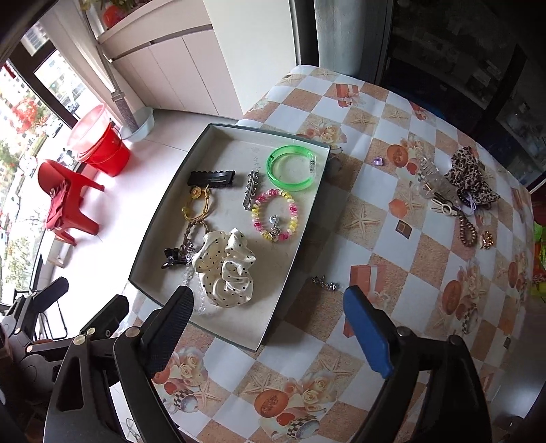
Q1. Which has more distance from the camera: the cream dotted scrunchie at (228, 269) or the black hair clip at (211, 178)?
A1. black hair clip

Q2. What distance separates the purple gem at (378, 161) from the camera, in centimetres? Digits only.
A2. 28.8

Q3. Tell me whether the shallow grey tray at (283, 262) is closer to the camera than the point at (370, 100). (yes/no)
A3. yes

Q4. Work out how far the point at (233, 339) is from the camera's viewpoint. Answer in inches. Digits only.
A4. 8.8

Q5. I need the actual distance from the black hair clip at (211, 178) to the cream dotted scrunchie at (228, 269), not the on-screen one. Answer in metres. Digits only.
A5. 0.152

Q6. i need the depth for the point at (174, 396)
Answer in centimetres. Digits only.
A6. 22.4

